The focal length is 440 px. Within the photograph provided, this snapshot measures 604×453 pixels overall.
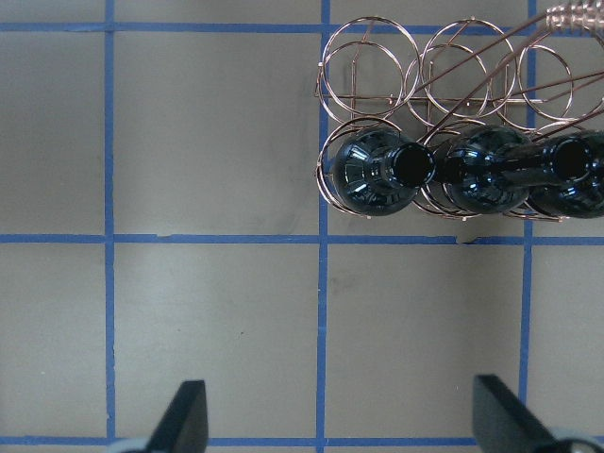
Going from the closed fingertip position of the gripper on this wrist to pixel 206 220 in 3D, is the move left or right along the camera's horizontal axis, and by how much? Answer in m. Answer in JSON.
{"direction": "left", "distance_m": 0.127}

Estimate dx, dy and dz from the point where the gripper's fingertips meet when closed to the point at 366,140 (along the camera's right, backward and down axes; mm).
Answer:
(34, -173, -124)

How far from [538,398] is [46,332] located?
58.1 centimetres

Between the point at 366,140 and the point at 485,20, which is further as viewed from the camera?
the point at 485,20

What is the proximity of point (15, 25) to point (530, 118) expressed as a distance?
594 millimetres

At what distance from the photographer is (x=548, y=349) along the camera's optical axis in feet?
1.680

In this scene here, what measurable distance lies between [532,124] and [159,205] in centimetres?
43.8

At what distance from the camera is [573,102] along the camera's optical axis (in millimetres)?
499

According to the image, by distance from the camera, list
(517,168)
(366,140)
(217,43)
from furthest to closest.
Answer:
1. (217,43)
2. (366,140)
3. (517,168)

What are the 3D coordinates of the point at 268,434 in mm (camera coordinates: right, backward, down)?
(-46, -512, 248)

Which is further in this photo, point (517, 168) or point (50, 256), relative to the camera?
point (50, 256)

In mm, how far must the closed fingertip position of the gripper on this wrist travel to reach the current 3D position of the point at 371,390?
382

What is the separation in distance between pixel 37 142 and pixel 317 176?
320 mm

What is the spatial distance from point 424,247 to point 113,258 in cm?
35.7

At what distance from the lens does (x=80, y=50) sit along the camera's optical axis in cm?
48.9

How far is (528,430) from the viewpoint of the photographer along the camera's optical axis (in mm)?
111

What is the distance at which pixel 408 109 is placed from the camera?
1.633 feet

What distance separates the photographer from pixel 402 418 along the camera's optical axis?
1.684 ft

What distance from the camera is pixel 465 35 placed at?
0.495 metres

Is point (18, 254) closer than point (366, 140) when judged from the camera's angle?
No

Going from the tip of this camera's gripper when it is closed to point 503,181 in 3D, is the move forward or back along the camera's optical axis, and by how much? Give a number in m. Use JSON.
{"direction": "forward", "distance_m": 0.150}

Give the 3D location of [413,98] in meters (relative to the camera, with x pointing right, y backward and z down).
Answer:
(0.120, -0.493, -0.141)

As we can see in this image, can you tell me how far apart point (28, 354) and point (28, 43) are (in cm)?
35.5

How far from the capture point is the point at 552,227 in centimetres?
50.5

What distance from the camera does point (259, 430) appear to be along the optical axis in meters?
0.512

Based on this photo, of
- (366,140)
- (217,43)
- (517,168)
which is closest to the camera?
(517,168)

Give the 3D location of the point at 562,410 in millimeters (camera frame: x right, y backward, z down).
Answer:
(304, -515, 222)
